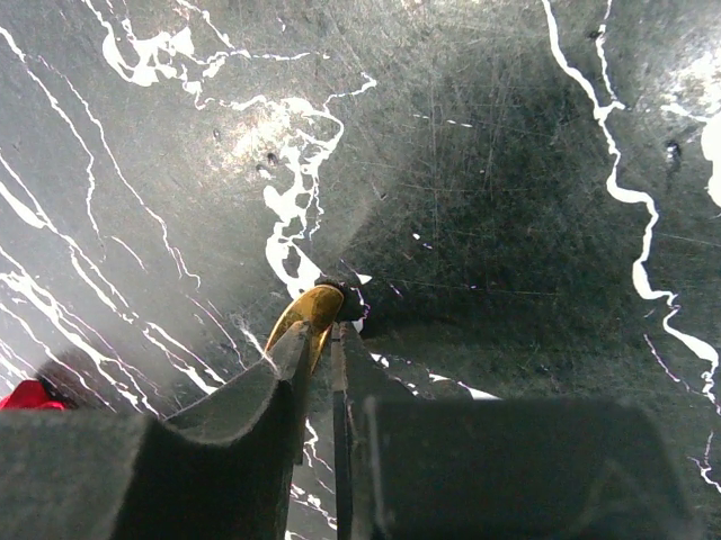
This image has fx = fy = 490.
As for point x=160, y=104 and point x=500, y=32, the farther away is point x=160, y=104.
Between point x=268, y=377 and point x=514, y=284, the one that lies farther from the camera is point x=514, y=284.
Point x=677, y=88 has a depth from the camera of 0.084 meters.
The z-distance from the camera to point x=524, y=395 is 0.141 meters.
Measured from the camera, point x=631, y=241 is 0.102 meters away.
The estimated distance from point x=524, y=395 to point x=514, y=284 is 0.041 meters.
